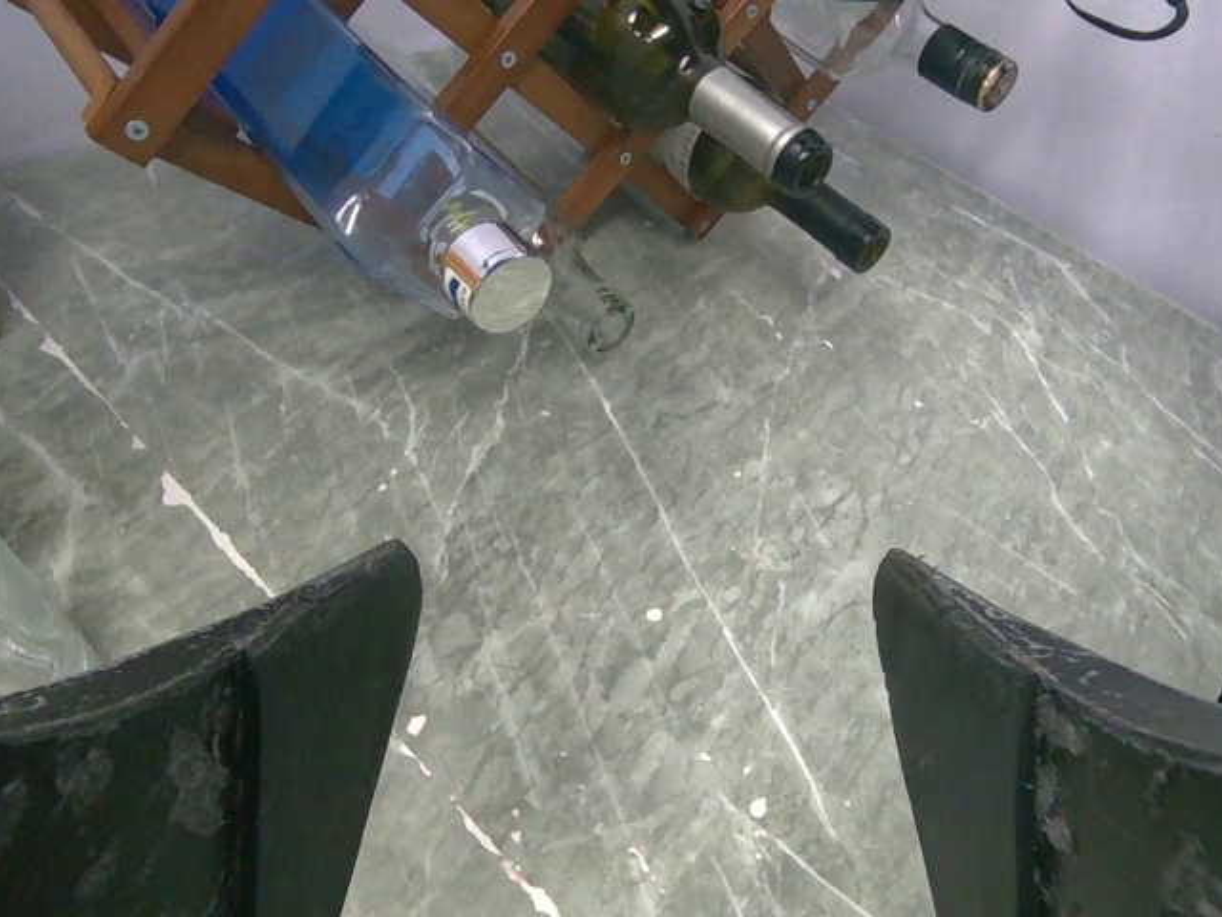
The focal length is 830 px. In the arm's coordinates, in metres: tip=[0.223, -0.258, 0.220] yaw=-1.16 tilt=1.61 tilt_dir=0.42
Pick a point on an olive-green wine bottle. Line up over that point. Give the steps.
Olive-green wine bottle: at (631, 48)
Spot straight below the gripper: (561, 879)
Offset right in the image ≈ -0.013 m, after correcting for the viewing angle (in raw pixels, the point is right of the landing spot)
Offset up in the image ≈ 0.318 m
Image right, in the arm's axes = (cos(yaw), sin(yaw)) = (cos(-1.16), sin(-1.16)) = (0.399, -0.917)
Image up, in the arm's axes = (-sin(yaw), cos(yaw)) = (0.917, 0.399)
Move = offset right × image right + offset up × image up = -0.013 × (0.399, -0.917) + 0.318 × (0.917, 0.399) = (0.286, 0.139) m
Target = tip + move = (0.223, -0.258) + (0.286, 0.139) = (0.509, -0.119) m
Distance to move = √(0.286² + 0.139²) = 0.318 m
Lined up already (within 0.02 m)? 0.318 ≥ 0.02, so no
